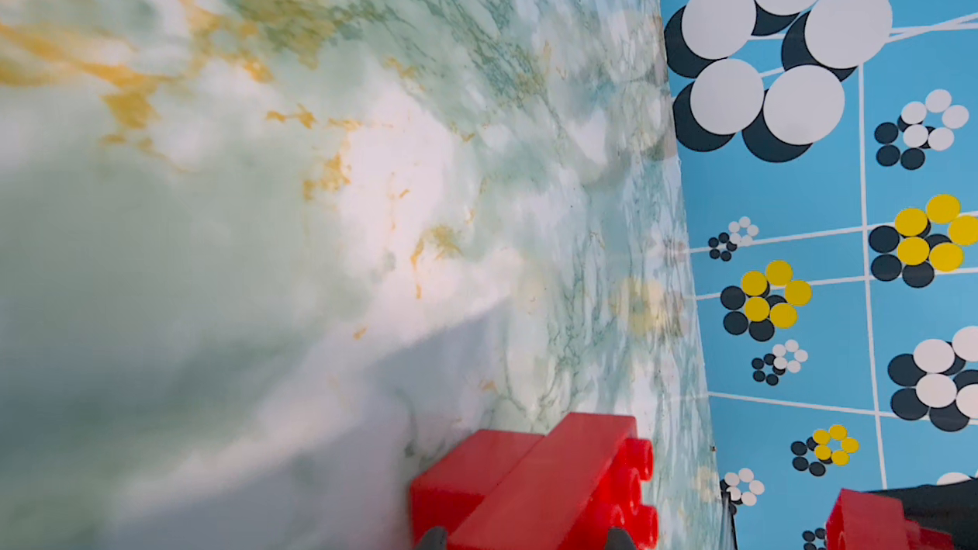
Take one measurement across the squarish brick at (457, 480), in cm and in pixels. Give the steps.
True size: about 3.0 cm
Edge pixels: (412, 530), (503, 432)
Size in the image = sqrt((503 - 412)^2 + (530 - 432)^2) = 134 px
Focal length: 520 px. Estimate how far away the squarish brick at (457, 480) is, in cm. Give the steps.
Depth = focal length * true size / size in the image = 520 * 3.0 / 134 = 11.6 cm
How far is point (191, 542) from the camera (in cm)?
6.9
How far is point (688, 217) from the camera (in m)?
0.608
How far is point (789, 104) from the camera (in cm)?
55.1
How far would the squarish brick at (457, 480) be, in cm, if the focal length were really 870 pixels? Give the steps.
Depth = focal length * true size / size in the image = 870 * 3.0 / 134 = 19.5 cm
